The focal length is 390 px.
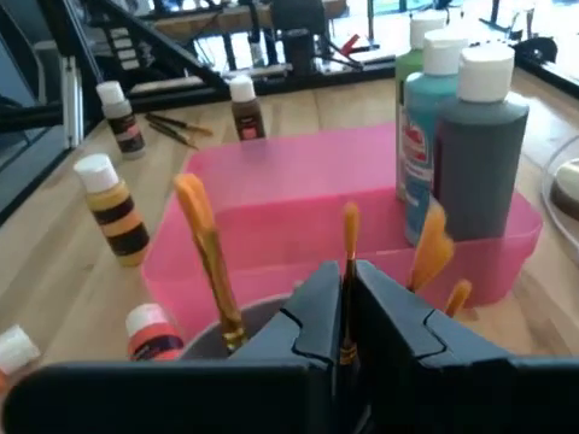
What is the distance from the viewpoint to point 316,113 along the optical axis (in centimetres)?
59.2

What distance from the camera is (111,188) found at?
12.79 inches

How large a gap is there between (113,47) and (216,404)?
1942 millimetres

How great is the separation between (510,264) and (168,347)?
21.8cm

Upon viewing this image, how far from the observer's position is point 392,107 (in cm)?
56.8

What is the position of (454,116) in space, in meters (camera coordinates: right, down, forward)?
(0.089, -0.054, 0.204)

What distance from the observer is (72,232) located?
422mm

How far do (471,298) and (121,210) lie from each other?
0.916ft

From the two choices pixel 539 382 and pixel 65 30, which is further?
pixel 65 30

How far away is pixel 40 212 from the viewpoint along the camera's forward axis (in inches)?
18.32

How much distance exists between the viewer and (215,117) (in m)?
0.642

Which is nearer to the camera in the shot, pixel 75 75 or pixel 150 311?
pixel 150 311

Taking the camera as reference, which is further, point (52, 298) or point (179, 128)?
point (179, 128)

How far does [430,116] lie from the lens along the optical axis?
24.6cm

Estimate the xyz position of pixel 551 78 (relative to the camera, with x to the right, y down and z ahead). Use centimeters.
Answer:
(39.2, -20.6, 55.4)

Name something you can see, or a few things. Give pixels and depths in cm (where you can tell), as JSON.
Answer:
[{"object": "teal bottle", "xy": [421, 121], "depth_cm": 25.2}, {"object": "thin orange-handled brush", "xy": [350, 261]}, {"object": "dark bottle", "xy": [481, 144], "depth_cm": 20.2}]

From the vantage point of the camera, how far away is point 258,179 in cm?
39.9

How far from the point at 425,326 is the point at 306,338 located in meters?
0.021
